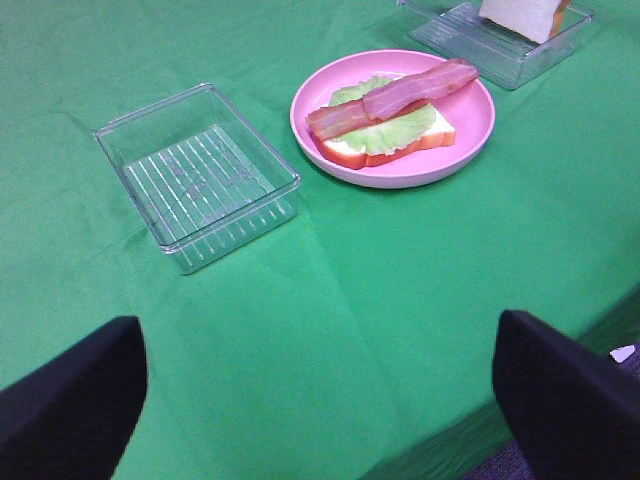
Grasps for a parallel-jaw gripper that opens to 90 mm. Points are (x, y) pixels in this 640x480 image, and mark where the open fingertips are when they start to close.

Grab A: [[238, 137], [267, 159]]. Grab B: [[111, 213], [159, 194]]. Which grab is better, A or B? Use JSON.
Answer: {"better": "B", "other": "too_narrow"}

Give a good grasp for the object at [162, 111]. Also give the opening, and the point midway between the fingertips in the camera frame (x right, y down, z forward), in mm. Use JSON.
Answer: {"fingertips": [[231, 157], [273, 138]], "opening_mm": 49, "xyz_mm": [-68, -73, 513]}

